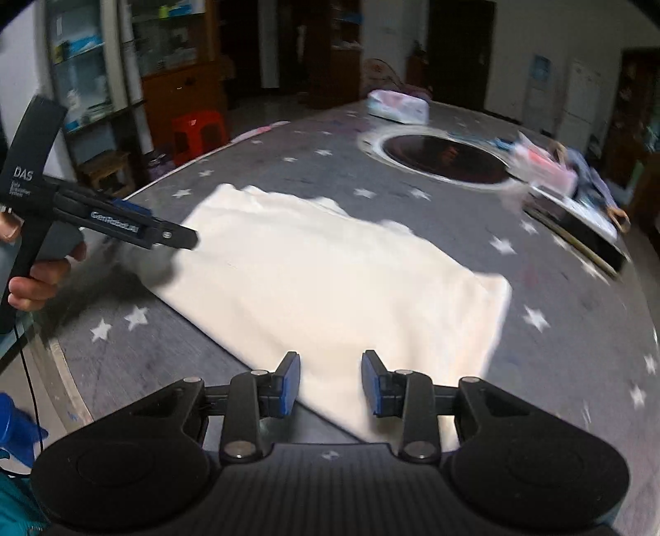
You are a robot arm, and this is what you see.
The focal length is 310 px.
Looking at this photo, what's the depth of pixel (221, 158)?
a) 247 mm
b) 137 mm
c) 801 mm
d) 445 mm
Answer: d
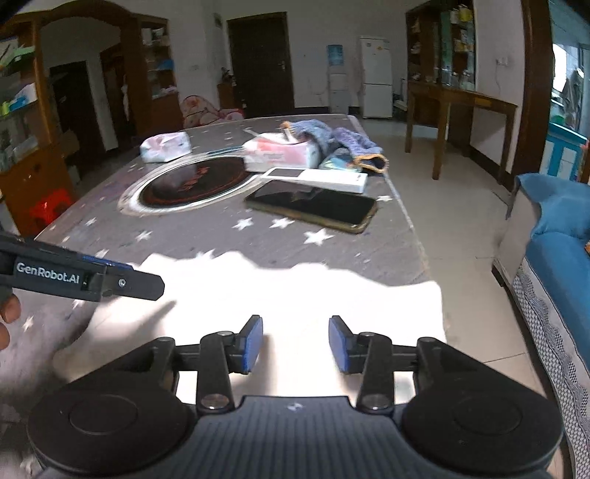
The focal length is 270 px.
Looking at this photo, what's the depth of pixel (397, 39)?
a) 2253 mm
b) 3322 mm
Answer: b
